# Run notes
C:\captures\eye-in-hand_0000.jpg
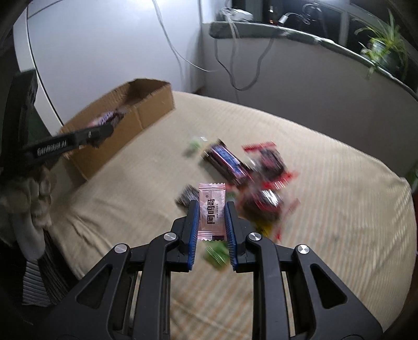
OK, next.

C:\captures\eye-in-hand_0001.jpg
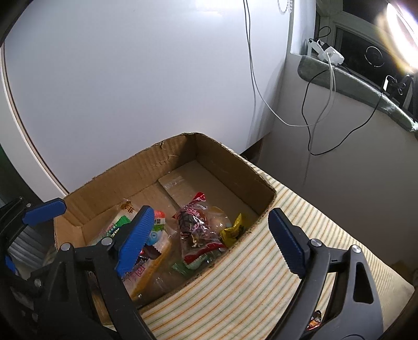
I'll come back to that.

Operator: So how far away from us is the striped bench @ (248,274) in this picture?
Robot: 158 millimeters
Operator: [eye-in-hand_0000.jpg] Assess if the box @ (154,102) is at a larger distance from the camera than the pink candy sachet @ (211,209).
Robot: Yep
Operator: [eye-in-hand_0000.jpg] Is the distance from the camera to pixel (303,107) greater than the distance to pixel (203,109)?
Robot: Yep
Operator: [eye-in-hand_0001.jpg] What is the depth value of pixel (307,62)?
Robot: 337 millimeters
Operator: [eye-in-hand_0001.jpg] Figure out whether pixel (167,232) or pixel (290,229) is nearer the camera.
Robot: Pixel (290,229)
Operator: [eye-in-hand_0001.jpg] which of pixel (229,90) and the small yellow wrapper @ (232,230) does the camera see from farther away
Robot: Pixel (229,90)
